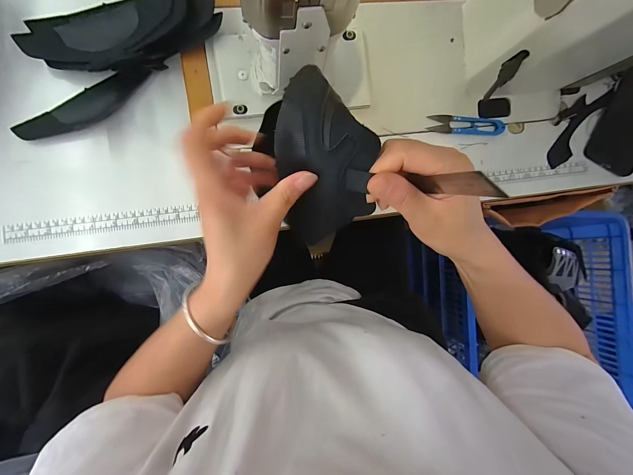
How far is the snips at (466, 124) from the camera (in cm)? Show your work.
Edges: (426, 117), (504, 122)
True size ≈ 11.7 cm
Size in pixels = √((504 - 426)² + (122 - 117)²) = 78 px
Focal length ≈ 270 px
Distance from the camera = focal length · true size / size in pixels = 270 · 11.7 / 78 = 40.5 cm
